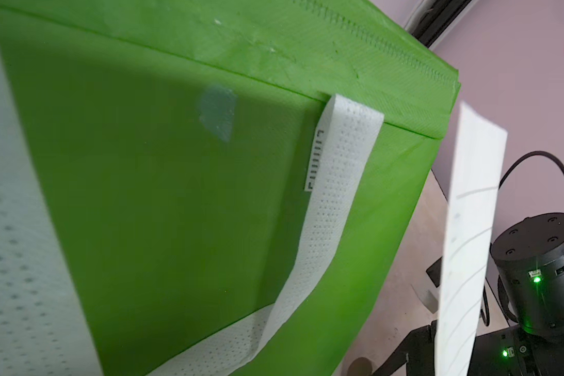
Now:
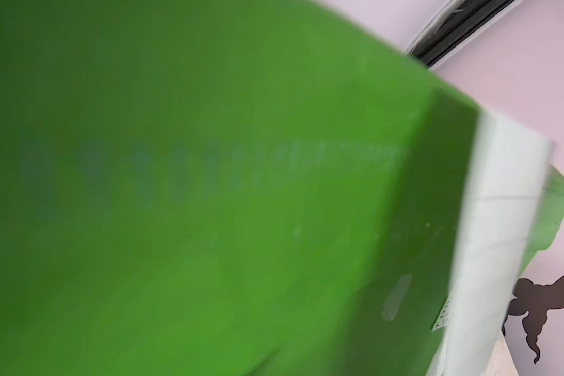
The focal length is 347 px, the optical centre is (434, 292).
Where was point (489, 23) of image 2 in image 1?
[460, 16]
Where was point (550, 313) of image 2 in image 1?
hidden
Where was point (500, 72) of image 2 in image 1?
[475, 59]
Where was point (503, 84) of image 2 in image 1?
[479, 70]
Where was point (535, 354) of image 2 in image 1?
hidden
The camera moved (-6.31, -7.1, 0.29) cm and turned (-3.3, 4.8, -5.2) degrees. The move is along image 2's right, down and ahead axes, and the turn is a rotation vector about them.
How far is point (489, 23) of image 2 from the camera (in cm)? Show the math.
In image 1: (460, 16)
Lens distortion: small, but non-square pixels can throw off triangulation
Depth: about 67.1 cm
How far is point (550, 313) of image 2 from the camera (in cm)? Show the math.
In image 1: hidden, so can't triangulate
Depth: about 73.6 cm
